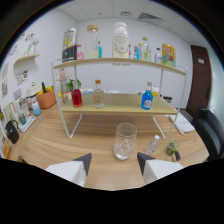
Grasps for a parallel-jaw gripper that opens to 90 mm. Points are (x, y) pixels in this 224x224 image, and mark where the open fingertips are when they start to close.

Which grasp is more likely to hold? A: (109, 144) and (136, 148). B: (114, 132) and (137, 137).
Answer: B

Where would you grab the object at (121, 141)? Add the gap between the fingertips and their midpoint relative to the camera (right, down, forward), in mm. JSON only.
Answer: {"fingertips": [[112, 134], [138, 138]], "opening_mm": 82, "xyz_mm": [42, 74, 260]}

